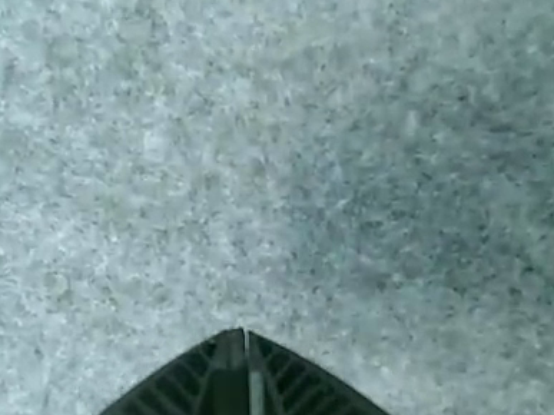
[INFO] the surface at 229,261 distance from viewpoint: 14.6 cm.
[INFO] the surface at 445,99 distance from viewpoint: 13.5 cm.
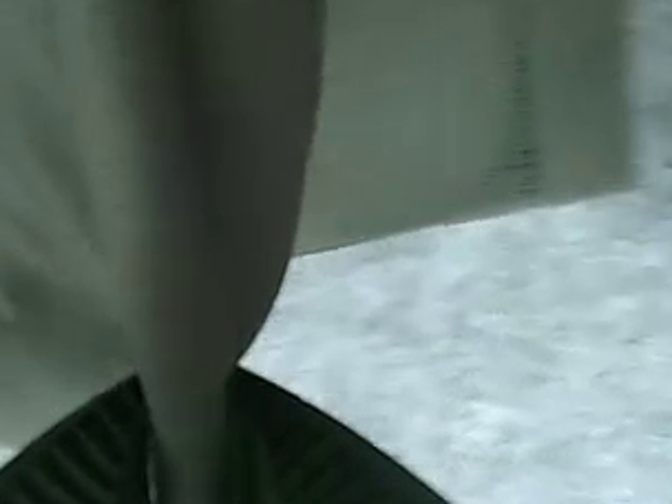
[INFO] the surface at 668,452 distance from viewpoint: 22.6 cm.
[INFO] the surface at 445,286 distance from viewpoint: 20.6 cm.
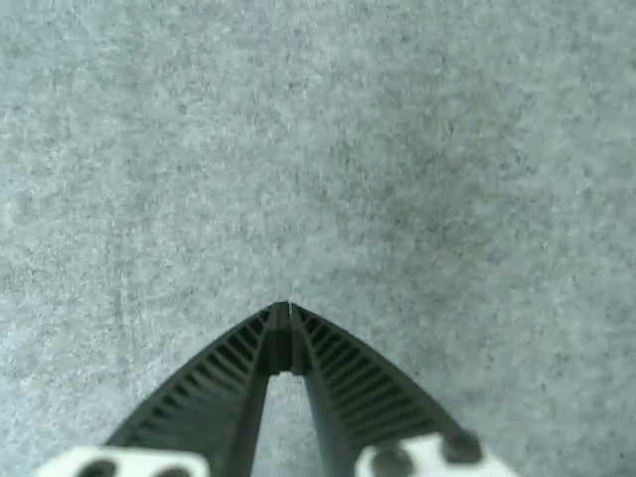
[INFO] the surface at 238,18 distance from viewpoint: 28.9 cm.
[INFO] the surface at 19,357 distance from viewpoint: 27.1 cm.
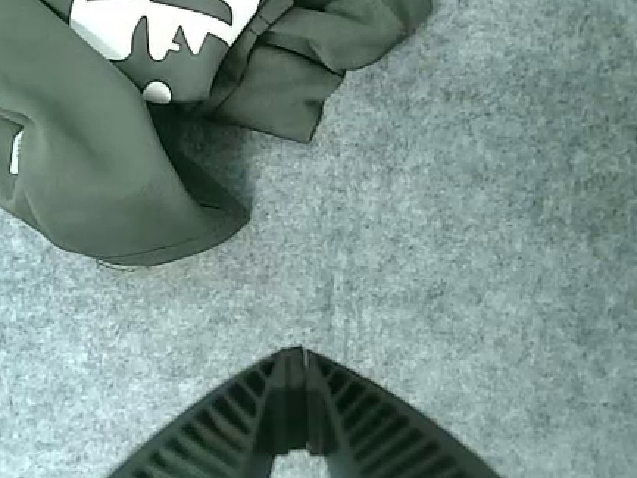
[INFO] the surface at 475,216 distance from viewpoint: 25.7 cm.
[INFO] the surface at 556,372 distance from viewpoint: 25.4 cm.
